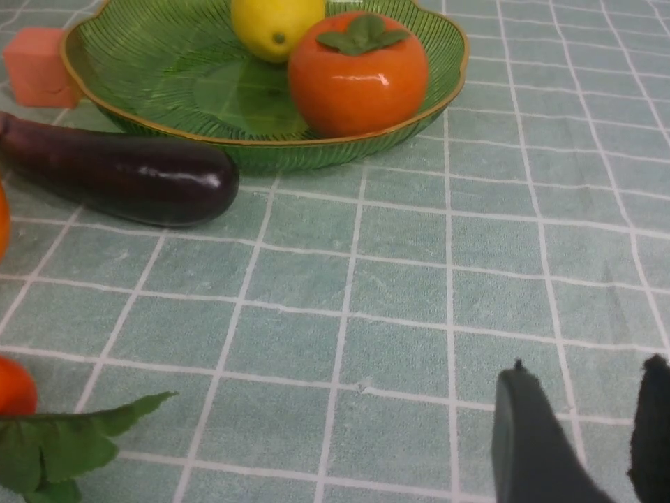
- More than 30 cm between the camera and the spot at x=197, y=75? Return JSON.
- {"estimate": true}
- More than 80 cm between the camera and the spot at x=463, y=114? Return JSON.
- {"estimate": false}
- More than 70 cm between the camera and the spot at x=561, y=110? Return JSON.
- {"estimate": false}
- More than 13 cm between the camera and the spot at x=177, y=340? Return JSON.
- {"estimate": true}
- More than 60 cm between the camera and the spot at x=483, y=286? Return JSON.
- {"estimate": false}
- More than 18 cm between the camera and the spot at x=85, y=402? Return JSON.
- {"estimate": true}
